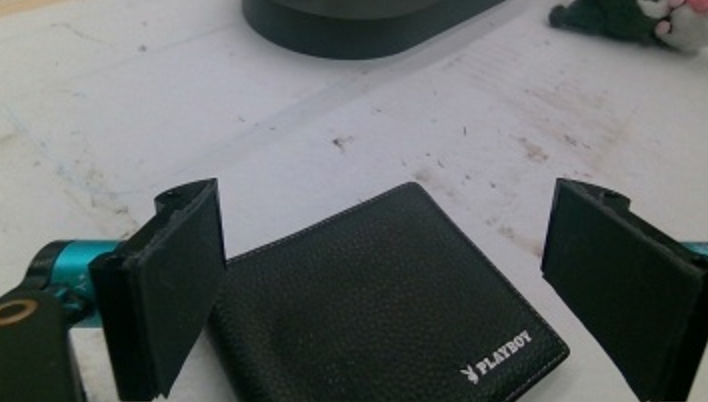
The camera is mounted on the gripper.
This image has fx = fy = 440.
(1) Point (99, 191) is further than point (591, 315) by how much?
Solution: By about 11.4 centimetres.
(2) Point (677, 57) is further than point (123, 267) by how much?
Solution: By about 29.8 centimetres.
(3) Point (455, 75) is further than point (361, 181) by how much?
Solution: By about 7.9 centimetres.
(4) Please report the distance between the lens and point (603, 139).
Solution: Estimated at 27.6 centimetres.
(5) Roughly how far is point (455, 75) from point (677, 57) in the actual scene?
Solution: approx 21.0 centimetres
